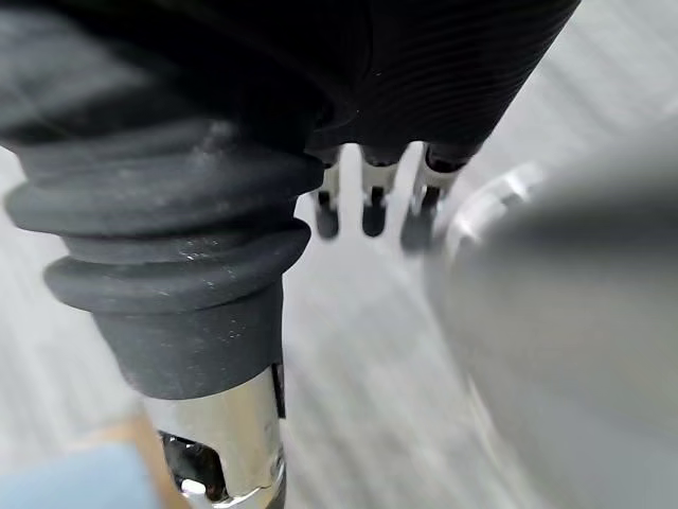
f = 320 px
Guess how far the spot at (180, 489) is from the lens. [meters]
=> I'd say 0.084 m.
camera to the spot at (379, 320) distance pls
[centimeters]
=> It's roughly 55.6 cm from the lens.
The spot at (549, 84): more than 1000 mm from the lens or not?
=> No
